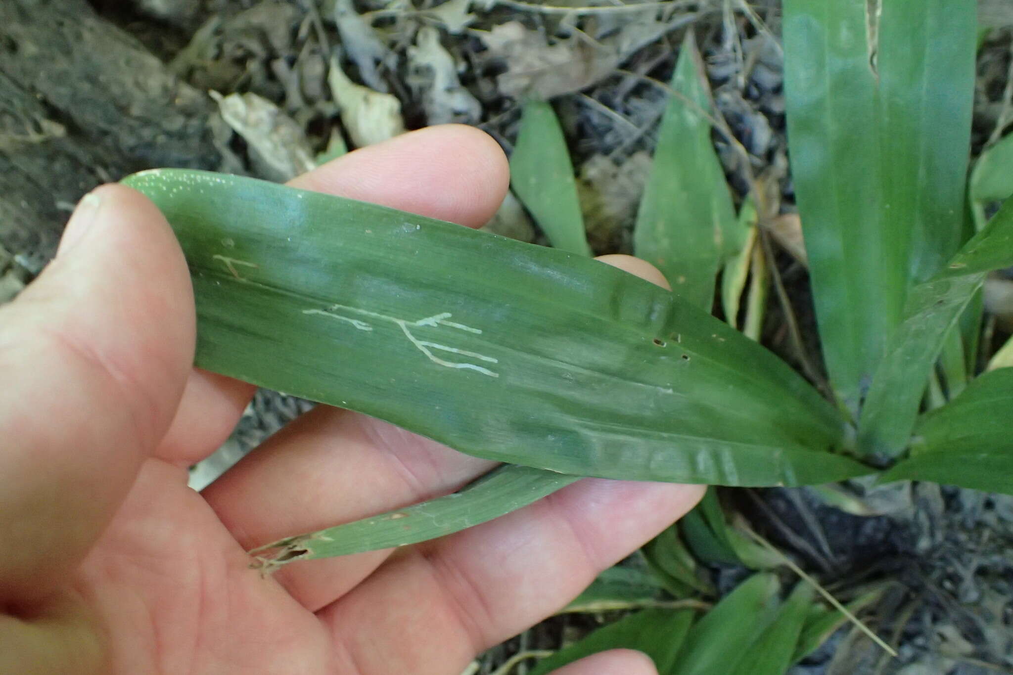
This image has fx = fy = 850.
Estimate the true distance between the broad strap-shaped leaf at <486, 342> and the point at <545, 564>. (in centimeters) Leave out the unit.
6.3
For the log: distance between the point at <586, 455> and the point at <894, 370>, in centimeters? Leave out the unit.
5.9
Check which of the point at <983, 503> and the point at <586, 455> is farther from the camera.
point at <983, 503>
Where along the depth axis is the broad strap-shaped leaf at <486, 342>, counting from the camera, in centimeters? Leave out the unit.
14.9
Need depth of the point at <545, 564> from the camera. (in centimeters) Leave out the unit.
18.6
